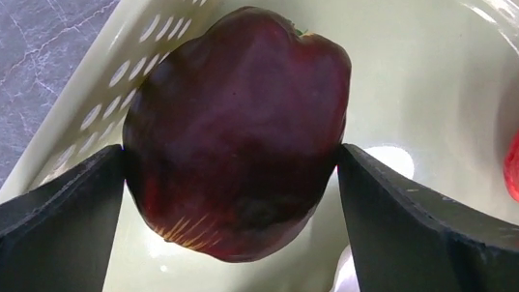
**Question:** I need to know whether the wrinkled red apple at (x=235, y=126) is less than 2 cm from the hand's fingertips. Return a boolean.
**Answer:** false

